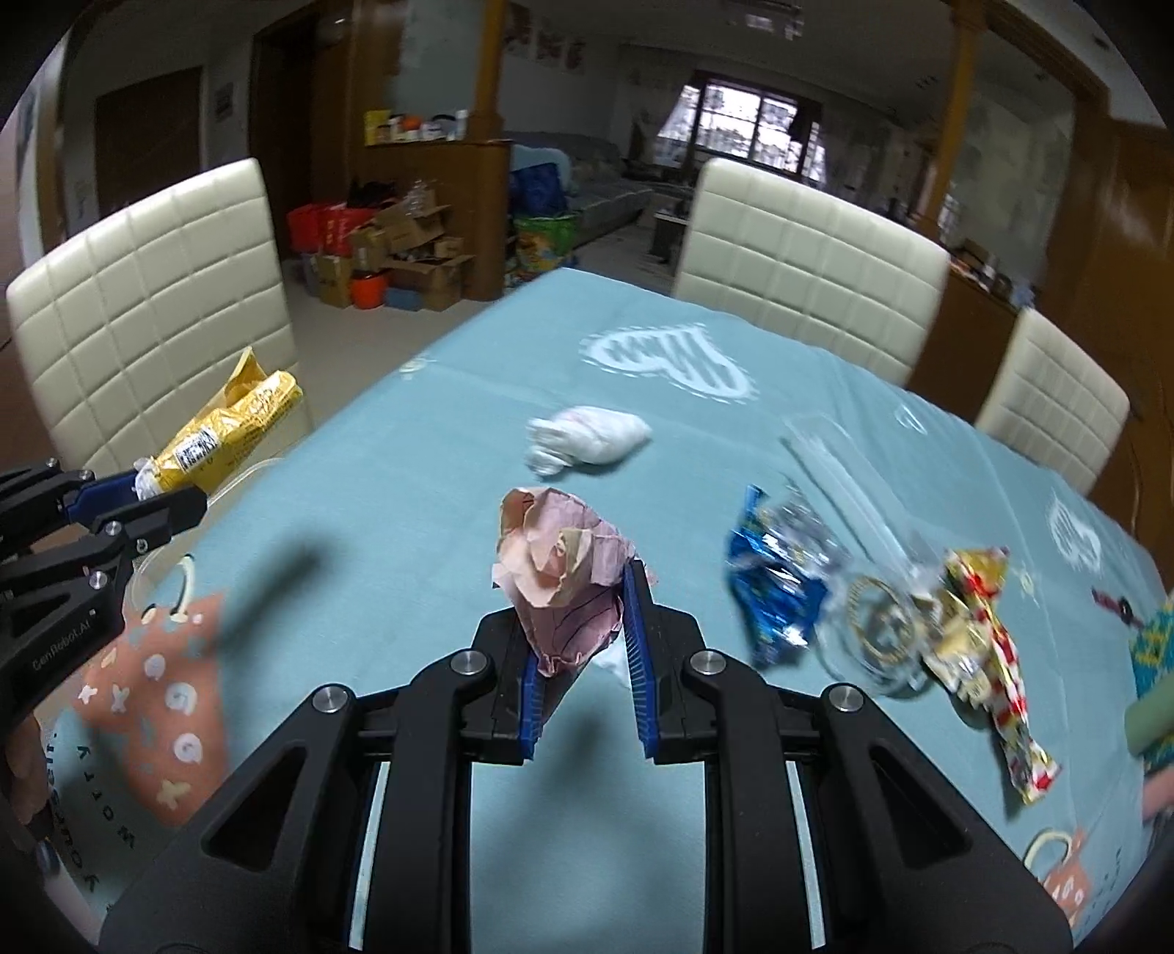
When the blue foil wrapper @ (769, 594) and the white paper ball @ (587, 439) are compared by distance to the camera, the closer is the blue foil wrapper.
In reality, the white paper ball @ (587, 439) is 0.040 m wide.
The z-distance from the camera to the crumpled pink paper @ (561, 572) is 0.090 m.
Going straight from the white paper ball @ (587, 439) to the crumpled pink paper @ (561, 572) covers 0.195 m.
